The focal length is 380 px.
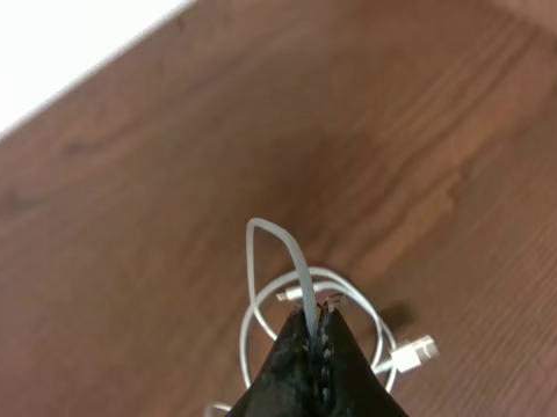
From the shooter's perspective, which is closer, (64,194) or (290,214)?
(290,214)

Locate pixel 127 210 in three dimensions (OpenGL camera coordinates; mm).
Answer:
(-123, -1, -316)

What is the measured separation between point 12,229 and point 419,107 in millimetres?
354

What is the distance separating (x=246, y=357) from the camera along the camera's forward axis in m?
0.254

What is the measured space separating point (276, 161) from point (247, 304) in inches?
4.43

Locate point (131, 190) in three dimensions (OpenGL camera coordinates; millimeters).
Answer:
(-121, 15, -323)

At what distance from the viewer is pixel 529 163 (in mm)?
256

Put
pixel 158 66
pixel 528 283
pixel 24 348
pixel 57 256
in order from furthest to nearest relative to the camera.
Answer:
pixel 158 66
pixel 57 256
pixel 24 348
pixel 528 283

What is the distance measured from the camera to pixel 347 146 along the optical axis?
0.293m

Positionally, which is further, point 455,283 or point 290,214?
point 290,214

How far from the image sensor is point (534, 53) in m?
0.284

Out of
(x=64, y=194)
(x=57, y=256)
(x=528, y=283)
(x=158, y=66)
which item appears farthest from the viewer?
(x=158, y=66)

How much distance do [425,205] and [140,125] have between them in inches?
9.94

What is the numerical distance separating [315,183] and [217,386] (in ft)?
0.516

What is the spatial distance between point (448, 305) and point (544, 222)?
3.44 inches

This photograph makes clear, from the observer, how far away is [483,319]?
0.753 ft

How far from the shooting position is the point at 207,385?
0.833ft

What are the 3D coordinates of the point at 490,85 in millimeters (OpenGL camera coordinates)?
(168, 98, -284)

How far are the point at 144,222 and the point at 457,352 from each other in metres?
0.246

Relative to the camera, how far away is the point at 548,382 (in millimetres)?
210

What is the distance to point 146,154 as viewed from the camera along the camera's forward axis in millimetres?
332

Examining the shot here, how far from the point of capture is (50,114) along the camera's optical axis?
0.374 metres

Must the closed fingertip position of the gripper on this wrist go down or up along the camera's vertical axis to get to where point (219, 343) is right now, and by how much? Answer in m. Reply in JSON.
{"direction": "down", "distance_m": 0.058}

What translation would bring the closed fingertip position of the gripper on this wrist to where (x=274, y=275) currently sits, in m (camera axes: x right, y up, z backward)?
(-0.009, -0.013, -0.175)

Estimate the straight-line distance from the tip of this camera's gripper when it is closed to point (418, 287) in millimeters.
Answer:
173

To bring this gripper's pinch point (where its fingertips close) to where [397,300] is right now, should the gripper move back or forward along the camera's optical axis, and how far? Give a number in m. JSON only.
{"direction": "forward", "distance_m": 0.149}

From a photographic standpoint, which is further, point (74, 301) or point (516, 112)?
point (74, 301)
